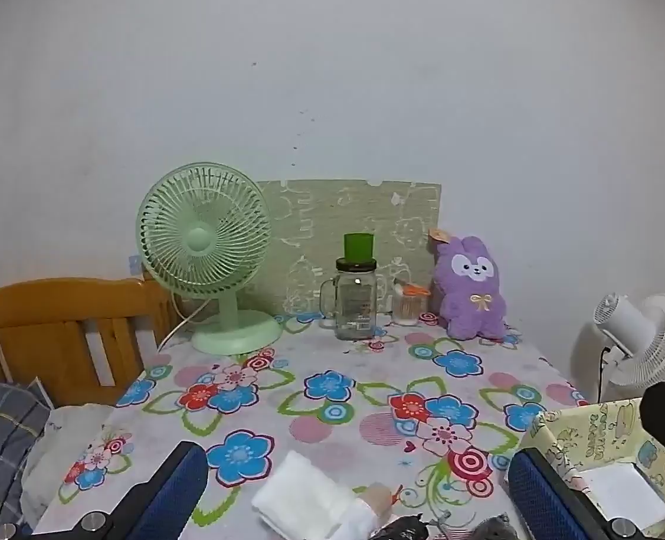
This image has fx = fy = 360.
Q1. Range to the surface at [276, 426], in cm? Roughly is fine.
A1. 42

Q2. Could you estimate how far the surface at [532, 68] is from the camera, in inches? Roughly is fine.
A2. 26

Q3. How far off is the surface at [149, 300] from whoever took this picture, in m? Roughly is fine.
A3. 0.73

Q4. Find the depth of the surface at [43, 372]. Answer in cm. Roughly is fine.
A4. 77

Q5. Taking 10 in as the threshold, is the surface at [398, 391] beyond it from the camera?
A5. yes

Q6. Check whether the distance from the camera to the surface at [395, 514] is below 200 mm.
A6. no

